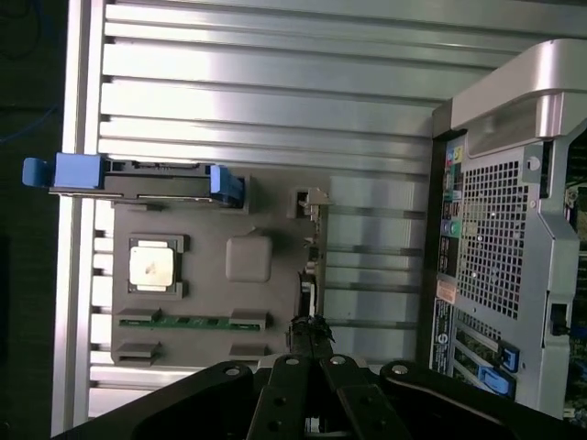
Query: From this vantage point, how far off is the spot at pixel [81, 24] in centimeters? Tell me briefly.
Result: Looking through the camera, the spot at pixel [81, 24] is about 36.8 cm away.
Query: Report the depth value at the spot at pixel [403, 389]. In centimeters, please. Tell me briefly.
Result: The spot at pixel [403, 389] has a depth from the camera of 9.7 cm.
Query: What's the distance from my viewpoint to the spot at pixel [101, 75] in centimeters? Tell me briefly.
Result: The spot at pixel [101, 75] has a depth from the camera of 37.1 cm.
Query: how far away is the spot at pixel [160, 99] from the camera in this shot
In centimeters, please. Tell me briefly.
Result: The range from the camera to the spot at pixel [160, 99] is 37.2 cm.
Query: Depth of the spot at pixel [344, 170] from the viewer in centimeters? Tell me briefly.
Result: Measured from the camera, the spot at pixel [344, 170] is 37.9 cm away.
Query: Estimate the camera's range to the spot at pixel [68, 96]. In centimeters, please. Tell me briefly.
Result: The spot at pixel [68, 96] appears at a camera distance of 37.0 cm.
